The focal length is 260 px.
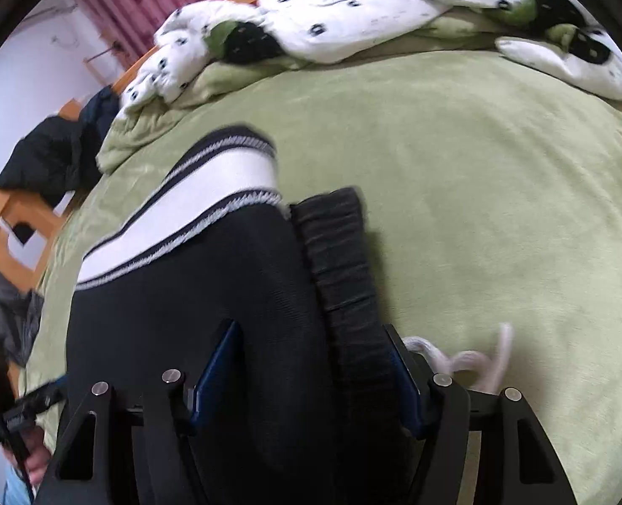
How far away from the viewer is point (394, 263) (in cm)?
14.4

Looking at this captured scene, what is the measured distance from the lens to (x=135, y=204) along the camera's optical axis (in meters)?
0.36

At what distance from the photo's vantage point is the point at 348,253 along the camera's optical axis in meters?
0.12

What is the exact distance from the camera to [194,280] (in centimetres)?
13.2

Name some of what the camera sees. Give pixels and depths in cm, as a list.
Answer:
- ribbed black waistband [345, 277]: 11.5 cm

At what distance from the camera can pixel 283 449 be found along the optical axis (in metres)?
0.08

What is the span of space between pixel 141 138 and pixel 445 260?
0.76 meters

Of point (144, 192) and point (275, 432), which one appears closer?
point (275, 432)

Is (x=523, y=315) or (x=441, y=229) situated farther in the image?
(x=441, y=229)

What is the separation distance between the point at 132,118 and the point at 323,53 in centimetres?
53.9

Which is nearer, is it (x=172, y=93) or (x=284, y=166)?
(x=284, y=166)

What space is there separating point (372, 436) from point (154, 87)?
2.387ft

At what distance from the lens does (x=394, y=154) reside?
192 mm

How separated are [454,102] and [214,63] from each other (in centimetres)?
51.3

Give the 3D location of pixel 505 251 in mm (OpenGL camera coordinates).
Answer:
(111, 2, -117)

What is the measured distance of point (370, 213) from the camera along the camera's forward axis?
0.557ft

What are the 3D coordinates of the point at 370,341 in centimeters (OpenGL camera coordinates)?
(2.4, -3.6, -9.9)

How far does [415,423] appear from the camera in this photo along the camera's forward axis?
0.199 feet
